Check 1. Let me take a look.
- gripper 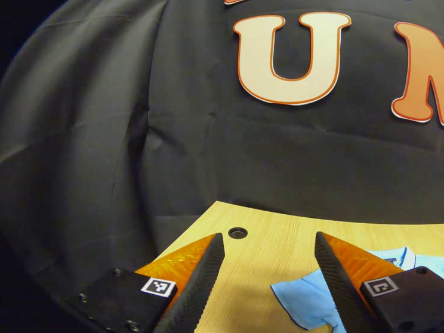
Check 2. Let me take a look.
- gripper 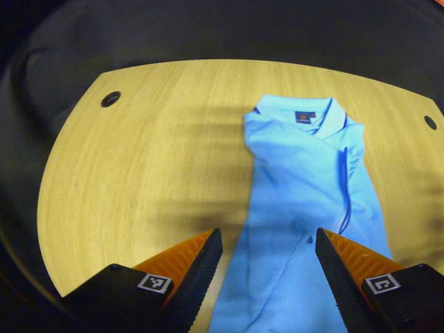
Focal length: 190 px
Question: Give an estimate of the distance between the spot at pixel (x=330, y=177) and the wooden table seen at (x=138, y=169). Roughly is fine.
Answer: 0.31 meters

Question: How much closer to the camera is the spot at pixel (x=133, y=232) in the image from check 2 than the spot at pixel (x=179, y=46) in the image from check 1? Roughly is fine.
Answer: 0.24 meters

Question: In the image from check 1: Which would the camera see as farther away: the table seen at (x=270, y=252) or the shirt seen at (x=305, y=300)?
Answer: the table

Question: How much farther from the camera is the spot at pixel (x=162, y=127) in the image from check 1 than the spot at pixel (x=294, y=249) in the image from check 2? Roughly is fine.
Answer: 0.38 meters

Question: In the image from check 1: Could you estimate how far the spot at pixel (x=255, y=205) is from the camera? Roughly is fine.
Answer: 0.64 meters

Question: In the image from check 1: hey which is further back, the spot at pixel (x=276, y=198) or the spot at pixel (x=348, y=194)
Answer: the spot at pixel (x=276, y=198)

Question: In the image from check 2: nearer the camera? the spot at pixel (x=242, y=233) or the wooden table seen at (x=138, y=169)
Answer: the spot at pixel (x=242, y=233)

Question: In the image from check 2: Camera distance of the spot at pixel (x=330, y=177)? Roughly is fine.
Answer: 0.25 meters

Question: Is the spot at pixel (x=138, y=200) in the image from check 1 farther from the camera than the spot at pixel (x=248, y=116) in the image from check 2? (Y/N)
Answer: Y

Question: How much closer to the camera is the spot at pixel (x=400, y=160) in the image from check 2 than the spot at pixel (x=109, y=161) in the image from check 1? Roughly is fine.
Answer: 0.27 meters

